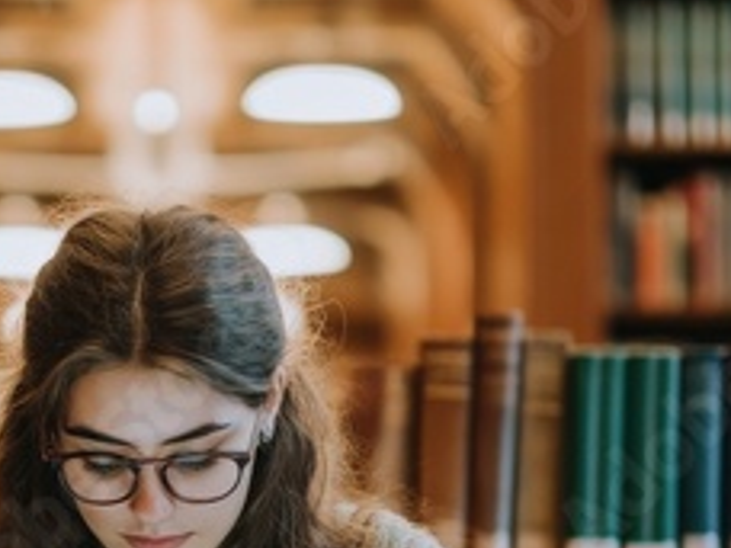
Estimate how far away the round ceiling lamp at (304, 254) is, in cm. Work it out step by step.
Edges: (254, 251), (351, 249)
Actual span ≈ 30.2 cm
Span in pixels = √((351 − 254)² + (251 − 249)²) = 97 px
Focal length ≈ 2160 px
Depth = focal length × actual span ÷ span in pixels = 2160 × 30.2 ÷ 97 = 672.5 cm
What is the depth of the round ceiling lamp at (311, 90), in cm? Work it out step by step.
Edges: (242, 95), (401, 96)
Actual span ≈ 37.4 cm
Span in pixels = √((401 − 242)² + (96 − 95)²) = 159 px
Depth = focal length × actual span ÷ span in pixels = 2160 × 37.4 ÷ 159 = 508.1 cm
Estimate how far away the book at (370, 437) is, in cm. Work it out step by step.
Edges: (393, 363), (386, 504)
Actual span ≈ 17.0 cm
Span in pixels = √((393 − 386)² + (504 − 363)²) = 141 px
Depth = focal length × actual span ÷ span in pixels = 2160 × 17.0 ÷ 141 = 260.4 cm
